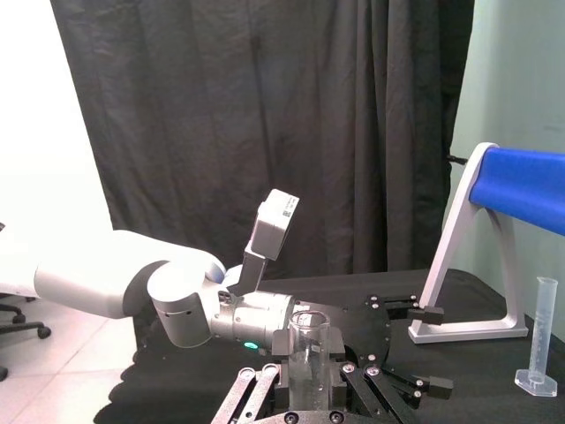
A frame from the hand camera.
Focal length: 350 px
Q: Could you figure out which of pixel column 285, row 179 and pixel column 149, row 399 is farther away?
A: pixel column 285, row 179
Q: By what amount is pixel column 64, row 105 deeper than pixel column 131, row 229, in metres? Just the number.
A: 0.46
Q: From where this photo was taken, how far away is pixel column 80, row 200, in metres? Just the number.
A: 1.87
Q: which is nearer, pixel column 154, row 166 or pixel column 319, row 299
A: pixel column 319, row 299
